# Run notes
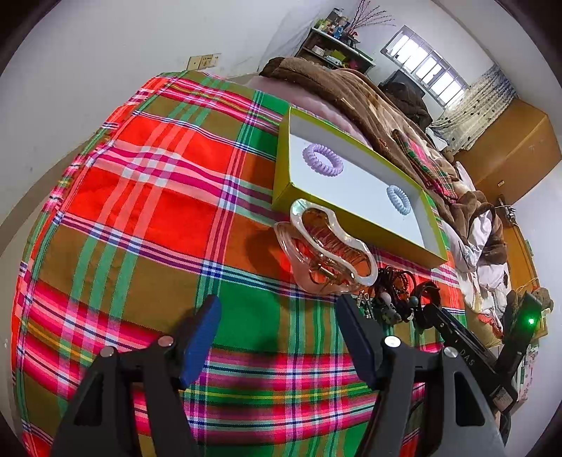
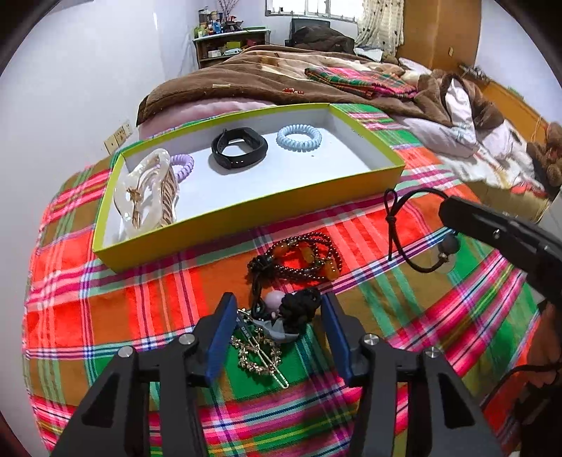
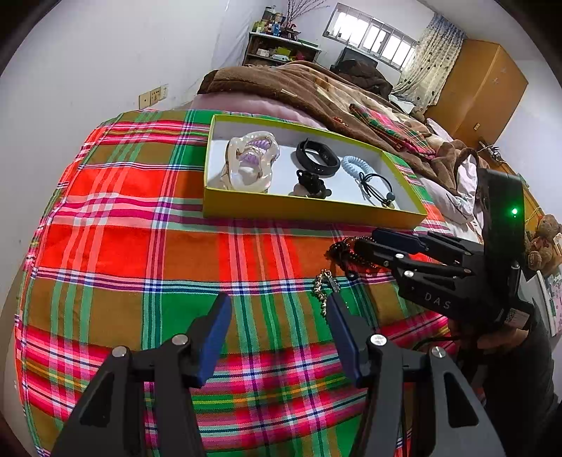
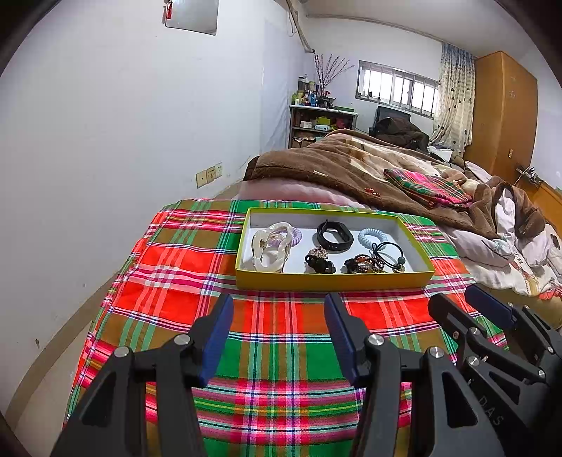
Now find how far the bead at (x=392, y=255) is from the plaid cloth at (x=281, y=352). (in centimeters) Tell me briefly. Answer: ~24.0 cm
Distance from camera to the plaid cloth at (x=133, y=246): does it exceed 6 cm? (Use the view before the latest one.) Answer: Yes
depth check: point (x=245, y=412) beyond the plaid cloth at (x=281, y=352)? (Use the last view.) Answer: No
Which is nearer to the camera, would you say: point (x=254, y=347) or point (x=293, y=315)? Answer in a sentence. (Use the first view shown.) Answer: That would be point (x=254, y=347).
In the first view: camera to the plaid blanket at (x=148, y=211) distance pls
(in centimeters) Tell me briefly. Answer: Looks like 12.9 cm.
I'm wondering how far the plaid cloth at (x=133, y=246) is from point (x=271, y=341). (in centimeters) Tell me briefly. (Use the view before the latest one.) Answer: Close to 12.5 cm.
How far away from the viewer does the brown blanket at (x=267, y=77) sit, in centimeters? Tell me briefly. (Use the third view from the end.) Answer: Close to 47.9 cm.
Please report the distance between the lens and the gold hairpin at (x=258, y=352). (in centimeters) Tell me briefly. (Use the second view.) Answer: Somewhere near 11.4 cm.
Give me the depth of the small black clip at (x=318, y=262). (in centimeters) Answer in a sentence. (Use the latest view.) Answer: The depth is 26.6 cm.
